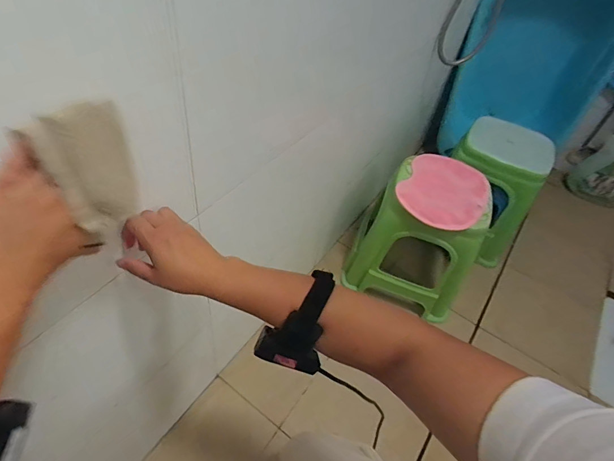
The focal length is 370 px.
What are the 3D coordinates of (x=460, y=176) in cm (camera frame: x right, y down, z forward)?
(35.6, -12.7, 91.2)

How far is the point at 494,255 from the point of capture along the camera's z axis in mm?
1180

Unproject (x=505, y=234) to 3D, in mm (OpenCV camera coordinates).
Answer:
(569, 13, 1139)

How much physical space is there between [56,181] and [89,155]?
32 mm

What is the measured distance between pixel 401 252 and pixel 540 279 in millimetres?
420

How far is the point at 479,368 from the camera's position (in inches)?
12.20

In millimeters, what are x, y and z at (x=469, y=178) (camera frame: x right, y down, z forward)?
(378, -122, 917)

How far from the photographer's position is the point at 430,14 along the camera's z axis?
104.8cm

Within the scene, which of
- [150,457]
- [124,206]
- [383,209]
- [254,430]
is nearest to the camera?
[124,206]

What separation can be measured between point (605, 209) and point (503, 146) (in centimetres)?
47.1

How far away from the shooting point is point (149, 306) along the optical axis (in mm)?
519

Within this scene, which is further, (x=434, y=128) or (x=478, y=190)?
(x=434, y=128)

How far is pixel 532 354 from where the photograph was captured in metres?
1.04

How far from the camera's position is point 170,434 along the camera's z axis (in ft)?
2.62

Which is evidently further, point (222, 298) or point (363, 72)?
point (363, 72)

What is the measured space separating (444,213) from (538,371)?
528 mm

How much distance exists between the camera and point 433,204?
0.87 metres

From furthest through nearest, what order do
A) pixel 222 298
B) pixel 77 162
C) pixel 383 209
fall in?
pixel 383 209, pixel 222 298, pixel 77 162

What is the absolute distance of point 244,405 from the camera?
873 mm

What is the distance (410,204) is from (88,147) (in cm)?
73.4

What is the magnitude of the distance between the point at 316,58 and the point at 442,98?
0.47 m

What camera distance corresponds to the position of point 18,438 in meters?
0.25

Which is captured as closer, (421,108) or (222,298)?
(222,298)
